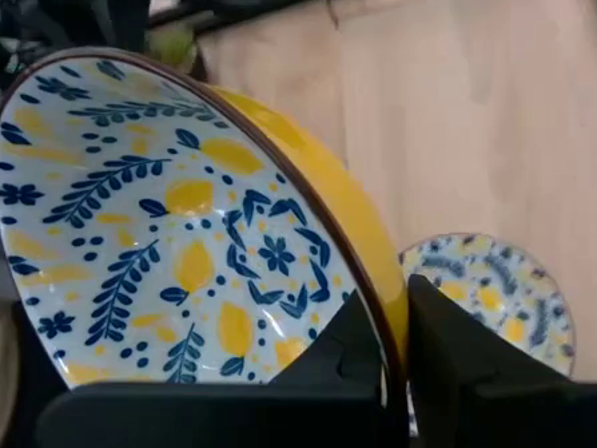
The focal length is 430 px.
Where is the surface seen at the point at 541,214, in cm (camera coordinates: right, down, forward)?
(19.4, -0.7, 32.5)

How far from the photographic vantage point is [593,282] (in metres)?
0.295

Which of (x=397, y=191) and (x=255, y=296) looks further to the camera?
(x=397, y=191)

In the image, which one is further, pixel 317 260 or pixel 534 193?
pixel 534 193

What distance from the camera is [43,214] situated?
15.8 cm

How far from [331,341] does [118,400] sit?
4.0 centimetres

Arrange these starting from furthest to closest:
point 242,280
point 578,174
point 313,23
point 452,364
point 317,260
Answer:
1. point 313,23
2. point 578,174
3. point 242,280
4. point 317,260
5. point 452,364

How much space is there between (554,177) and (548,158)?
0.059ft

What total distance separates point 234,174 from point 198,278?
45mm

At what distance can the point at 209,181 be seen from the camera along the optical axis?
15.1 cm

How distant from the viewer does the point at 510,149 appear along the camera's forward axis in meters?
0.353

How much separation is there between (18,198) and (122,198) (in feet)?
0.105

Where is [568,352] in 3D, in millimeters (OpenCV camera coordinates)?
(159, 76, 239)

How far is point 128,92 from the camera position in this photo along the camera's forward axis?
0.413 feet

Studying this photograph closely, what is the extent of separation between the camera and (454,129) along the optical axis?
0.377 meters

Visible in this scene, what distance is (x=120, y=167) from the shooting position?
6.06 inches

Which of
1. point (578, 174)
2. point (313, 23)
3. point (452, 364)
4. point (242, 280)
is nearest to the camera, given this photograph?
point (452, 364)

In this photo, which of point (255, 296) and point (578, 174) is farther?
point (578, 174)

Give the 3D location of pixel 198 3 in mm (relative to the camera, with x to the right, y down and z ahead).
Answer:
(-166, -368, 731)

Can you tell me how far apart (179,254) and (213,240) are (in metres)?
0.015

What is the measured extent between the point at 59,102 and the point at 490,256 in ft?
0.813

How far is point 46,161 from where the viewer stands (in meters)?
0.150

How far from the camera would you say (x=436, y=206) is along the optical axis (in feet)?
1.173
